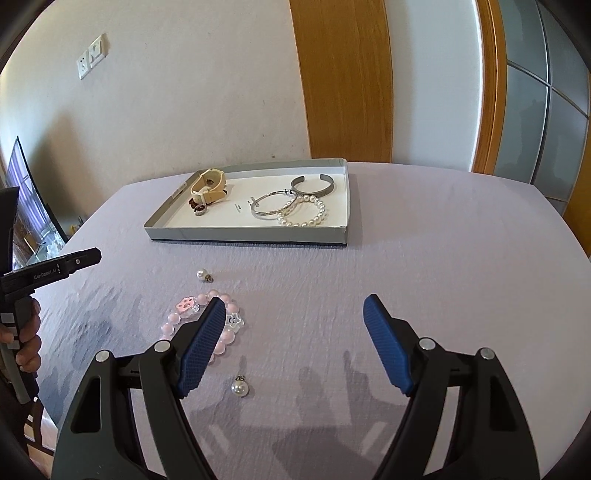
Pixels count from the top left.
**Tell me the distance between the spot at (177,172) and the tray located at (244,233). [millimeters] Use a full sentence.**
The distance of the spot at (177,172) from the tray located at (244,233) is about 412 mm.

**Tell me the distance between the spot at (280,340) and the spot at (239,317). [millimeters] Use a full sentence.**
The distance of the spot at (280,340) from the spot at (239,317) is about 43 mm.

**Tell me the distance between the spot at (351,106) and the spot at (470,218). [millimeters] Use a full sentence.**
The distance of the spot at (351,106) from the spot at (470,218) is about 273 mm.

